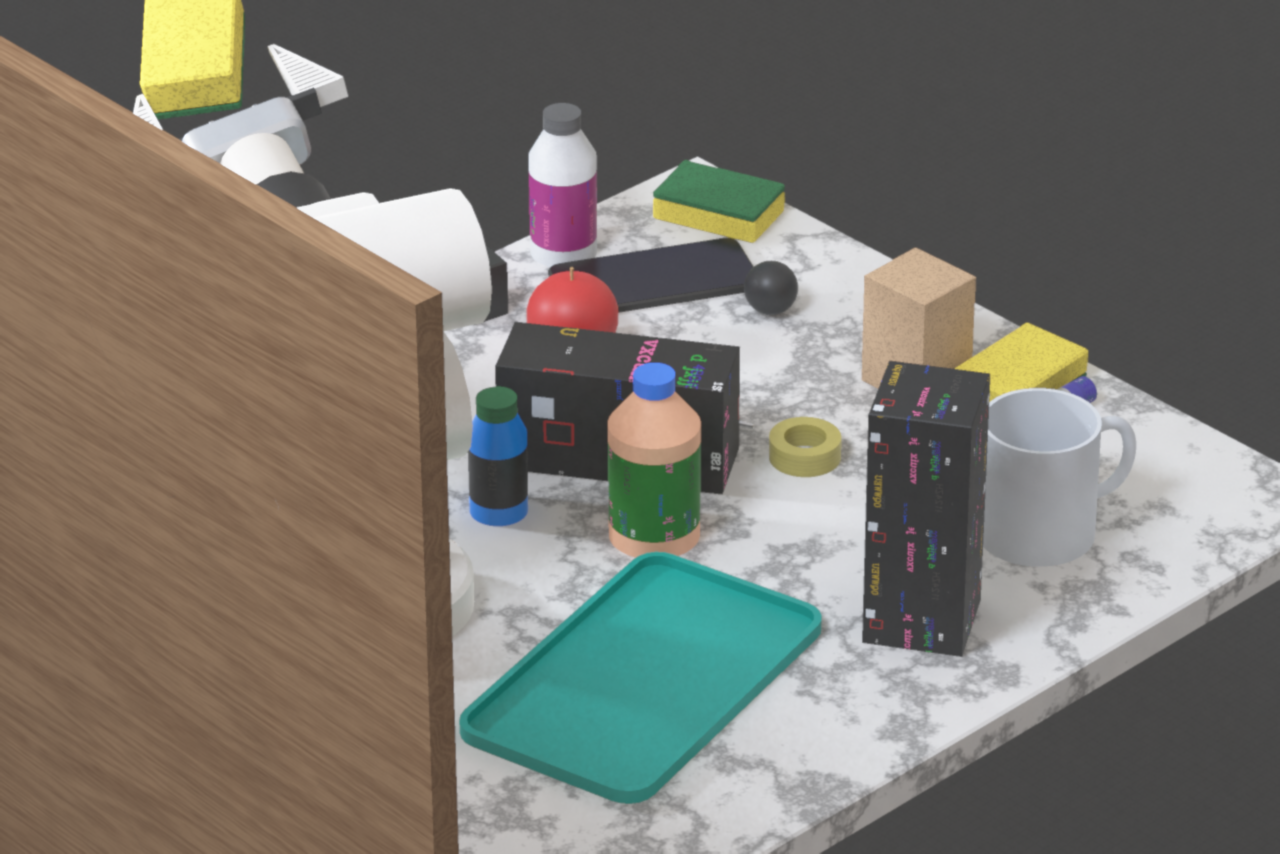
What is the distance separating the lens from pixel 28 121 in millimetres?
2934

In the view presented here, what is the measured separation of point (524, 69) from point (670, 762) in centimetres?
270.5

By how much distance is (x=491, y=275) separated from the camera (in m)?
3.708

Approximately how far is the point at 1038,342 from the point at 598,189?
6.550 ft

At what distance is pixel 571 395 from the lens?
3504 millimetres

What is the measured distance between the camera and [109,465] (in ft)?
9.913

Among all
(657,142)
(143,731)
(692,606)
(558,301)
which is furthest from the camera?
(657,142)

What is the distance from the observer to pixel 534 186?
3.769m

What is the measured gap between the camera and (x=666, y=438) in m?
3.403

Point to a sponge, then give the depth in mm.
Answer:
(192, 56), 3542 mm

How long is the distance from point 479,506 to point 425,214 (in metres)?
0.370

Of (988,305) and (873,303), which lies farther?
(988,305)

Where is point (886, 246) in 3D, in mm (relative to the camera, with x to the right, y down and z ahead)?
(284, -208, 5492)

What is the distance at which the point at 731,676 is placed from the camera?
3.328m

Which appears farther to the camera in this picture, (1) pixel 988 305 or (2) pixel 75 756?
(1) pixel 988 305

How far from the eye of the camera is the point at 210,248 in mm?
2832

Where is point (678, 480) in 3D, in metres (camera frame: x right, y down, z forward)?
(0.028, 0.038, 3.422)

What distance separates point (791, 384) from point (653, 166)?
6.622ft
